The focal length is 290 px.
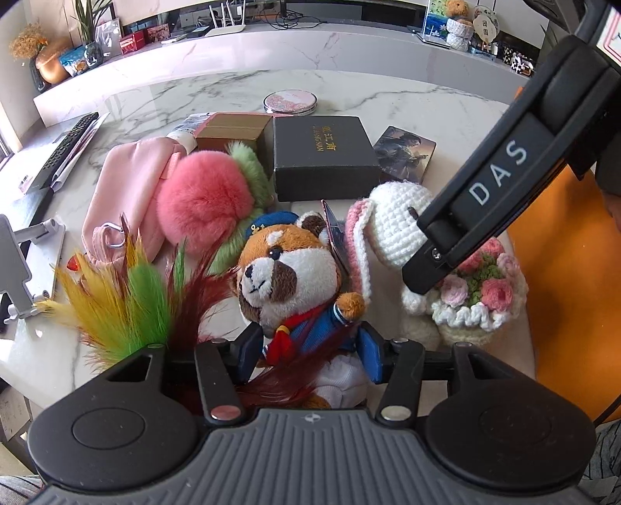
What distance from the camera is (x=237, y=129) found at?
215 millimetres

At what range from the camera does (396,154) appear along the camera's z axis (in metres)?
0.25

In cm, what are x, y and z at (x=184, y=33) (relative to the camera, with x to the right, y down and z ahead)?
(-67.9, -118.5, 106.0)

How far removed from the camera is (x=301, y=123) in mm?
208

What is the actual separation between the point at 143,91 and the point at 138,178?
0.39 metres

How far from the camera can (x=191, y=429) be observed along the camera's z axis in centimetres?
5.2

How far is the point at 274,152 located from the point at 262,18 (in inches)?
57.90

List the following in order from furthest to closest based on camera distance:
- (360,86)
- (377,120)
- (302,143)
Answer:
(360,86) > (377,120) > (302,143)

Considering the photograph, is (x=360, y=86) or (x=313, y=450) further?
(x=360, y=86)

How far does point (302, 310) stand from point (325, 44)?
1.35m

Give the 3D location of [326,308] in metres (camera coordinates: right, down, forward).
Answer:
(0.006, 0.021, 0.125)

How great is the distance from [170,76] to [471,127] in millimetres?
1470

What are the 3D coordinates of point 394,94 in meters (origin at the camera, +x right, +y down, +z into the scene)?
(0.126, -0.257, 0.386)

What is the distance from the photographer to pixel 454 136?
0.33m

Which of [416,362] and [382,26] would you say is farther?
[382,26]

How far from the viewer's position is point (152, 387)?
2.54 inches

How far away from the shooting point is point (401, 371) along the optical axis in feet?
0.26

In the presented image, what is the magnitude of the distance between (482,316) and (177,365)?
0.14 meters

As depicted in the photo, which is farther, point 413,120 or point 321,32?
point 321,32

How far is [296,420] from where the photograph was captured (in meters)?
0.06

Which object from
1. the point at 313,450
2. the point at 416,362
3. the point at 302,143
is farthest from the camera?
the point at 302,143

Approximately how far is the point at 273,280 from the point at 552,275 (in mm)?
190

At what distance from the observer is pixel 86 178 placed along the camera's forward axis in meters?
0.27
